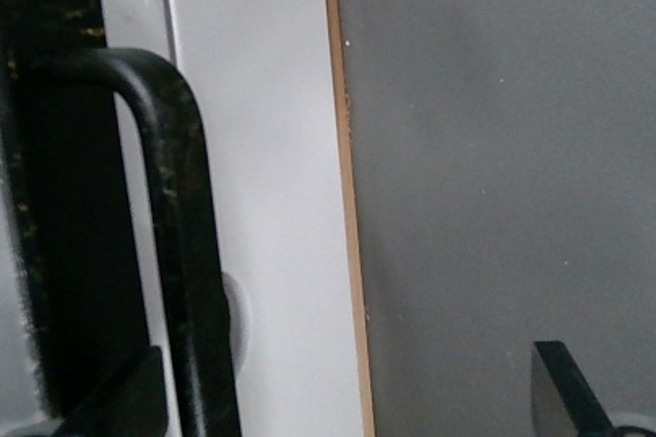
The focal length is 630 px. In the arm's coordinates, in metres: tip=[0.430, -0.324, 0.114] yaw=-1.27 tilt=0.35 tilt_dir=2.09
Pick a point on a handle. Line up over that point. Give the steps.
Handle: at (172, 221)
Spot straight below the gripper: (460, 242)
Offset right in the image: about -0.019 m
Offset up in the image: about 0.053 m
Image right, in the arm's axes = (cos(yaw), sin(yaw)) = (cos(-1.27), sin(-1.27)) = (0.296, -0.955)
Image up, in the arm's axes = (-sin(yaw), cos(yaw)) = (0.955, 0.296)
Move = offset right * image right + offset up * image up = -0.019 * (0.296, -0.955) + 0.053 * (0.955, 0.296) = (0.045, 0.034) m
Target = tip + move = (0.430, -0.324) + (0.045, 0.034) = (0.475, -0.290) m
Distance to move = sqrt(0.045^2 + 0.034^2) = 0.056 m
Lined up before moving (within 0.02 m)? 0.056 >= 0.02, so no
